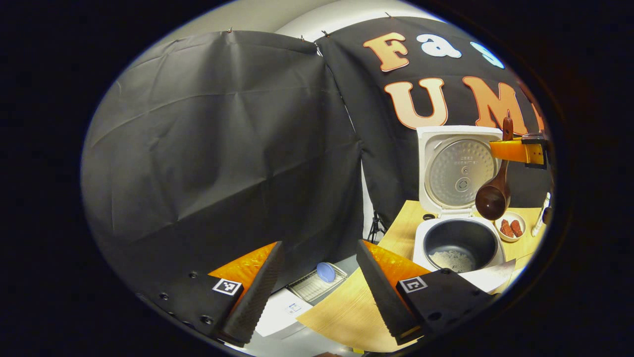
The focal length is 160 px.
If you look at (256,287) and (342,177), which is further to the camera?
(342,177)

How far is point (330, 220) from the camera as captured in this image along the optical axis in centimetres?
90.4

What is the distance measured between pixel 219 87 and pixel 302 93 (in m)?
0.419

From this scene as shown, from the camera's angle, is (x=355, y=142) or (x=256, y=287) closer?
(x=256, y=287)

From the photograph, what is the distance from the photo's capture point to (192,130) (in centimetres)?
38.7

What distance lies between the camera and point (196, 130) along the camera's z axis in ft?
1.300

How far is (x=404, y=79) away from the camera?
0.600 meters

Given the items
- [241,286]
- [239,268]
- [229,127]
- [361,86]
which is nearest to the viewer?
[241,286]

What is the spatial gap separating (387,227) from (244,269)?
3.957 ft

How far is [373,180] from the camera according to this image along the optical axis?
3.389ft

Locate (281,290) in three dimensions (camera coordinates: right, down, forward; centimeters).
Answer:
(-26.0, 92.7, 88.7)

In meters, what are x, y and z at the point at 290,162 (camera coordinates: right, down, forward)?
(-0.110, -0.086, 0.654)

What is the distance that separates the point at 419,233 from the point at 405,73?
2.914ft

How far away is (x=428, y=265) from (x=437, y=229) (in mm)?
146

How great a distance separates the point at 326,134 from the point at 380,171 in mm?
455

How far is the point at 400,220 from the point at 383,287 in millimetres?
669

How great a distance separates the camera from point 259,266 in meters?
0.094

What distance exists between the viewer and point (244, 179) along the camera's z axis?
51.7cm

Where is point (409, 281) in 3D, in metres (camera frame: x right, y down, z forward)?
(0.054, 0.066, 0.062)

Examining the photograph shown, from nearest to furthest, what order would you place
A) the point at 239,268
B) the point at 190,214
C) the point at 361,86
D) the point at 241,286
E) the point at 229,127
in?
the point at 241,286
the point at 239,268
the point at 190,214
the point at 229,127
the point at 361,86

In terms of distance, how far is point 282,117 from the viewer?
61.6cm

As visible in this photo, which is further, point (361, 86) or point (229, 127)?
point (361, 86)

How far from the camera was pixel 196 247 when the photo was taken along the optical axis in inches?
15.51
